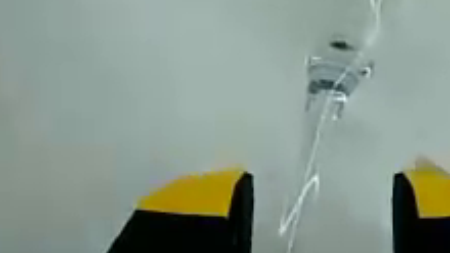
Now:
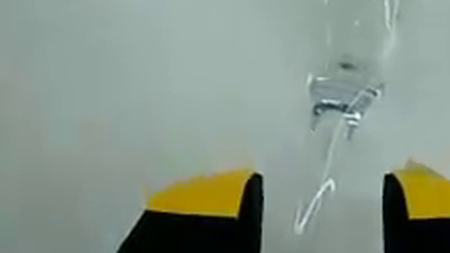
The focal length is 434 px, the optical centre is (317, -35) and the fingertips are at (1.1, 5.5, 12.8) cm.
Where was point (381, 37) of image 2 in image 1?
[367, 25]
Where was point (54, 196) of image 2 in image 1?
[47, 194]
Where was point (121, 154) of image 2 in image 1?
[117, 152]
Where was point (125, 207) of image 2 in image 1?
[114, 208]
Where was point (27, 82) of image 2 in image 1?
[29, 79]
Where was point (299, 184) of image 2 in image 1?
[288, 184]
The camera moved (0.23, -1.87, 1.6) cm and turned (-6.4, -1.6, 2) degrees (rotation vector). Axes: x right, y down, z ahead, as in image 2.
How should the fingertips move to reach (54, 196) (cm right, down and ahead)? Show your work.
Same point in image 1: (47, 194)
Lens distortion: too large to triangulate
Depth by eye ≈ 14.5 cm
Right of the camera ≈ -11.6 cm
Down from the camera ≈ 10.2 cm
From the fingertips = (right, down, depth) - fingertips = (-11.6, 10.2, 14.5) - (1.1, 5.5, 12.8) = (-12.7, 4.7, 1.7) cm
Would the fingertips close on that exact spot? no
